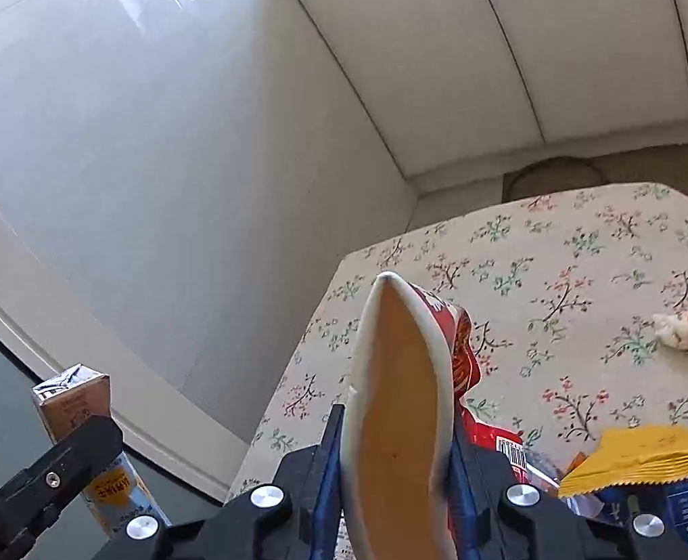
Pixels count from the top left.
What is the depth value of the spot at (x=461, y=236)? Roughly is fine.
48 centimetres from the camera.
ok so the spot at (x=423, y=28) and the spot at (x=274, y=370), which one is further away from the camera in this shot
The spot at (x=423, y=28) is the farther one.
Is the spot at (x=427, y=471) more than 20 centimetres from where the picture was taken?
no
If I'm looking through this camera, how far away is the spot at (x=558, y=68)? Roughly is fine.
Approximately 75 centimetres.
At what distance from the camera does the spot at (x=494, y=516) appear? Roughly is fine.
7 centimetres, roughly.
